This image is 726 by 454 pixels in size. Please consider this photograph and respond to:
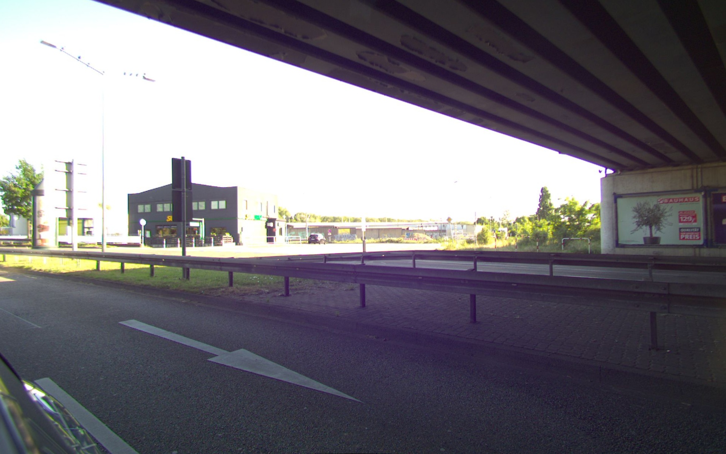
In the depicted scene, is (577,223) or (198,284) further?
(577,223)

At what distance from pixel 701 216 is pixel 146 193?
56.9m

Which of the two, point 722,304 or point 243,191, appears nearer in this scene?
point 722,304

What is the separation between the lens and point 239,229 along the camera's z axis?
48044mm

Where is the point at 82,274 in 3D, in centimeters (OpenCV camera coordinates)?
(-930, 162, 1279)

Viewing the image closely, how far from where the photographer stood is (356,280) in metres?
6.08

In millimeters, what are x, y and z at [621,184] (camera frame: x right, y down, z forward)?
(14669, -2235, 20952)

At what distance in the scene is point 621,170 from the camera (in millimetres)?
21435

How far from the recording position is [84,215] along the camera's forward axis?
2158cm

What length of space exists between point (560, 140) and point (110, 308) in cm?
1738

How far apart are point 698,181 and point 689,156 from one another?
150 cm

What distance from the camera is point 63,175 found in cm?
2080

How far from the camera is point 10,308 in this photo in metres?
7.97

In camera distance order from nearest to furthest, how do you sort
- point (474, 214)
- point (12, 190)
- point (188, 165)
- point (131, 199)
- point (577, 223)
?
point (188, 165) → point (474, 214) → point (12, 190) → point (577, 223) → point (131, 199)

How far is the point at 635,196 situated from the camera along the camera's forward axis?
20.5 meters

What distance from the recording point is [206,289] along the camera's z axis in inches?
342

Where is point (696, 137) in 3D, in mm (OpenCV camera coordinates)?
(13483, -3394, 14993)

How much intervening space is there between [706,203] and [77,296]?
2601 centimetres

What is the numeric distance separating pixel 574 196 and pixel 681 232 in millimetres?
30954

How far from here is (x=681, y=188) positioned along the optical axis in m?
19.3

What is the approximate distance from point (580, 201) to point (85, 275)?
5425cm

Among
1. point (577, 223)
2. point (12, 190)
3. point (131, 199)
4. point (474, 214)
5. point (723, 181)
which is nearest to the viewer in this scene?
point (723, 181)
